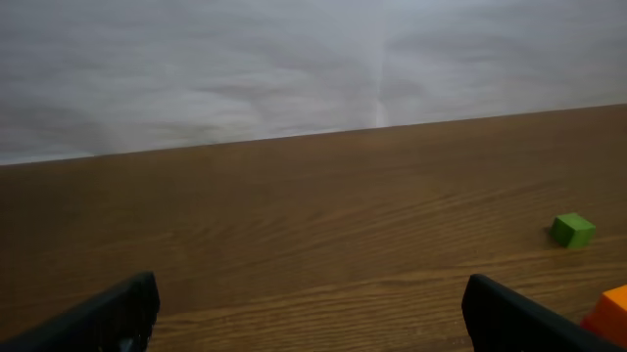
With the gripper as reference, the green cube near (573, 229) sits to the right.
The depth of the green cube near (573, 229) is 341 millimeters.
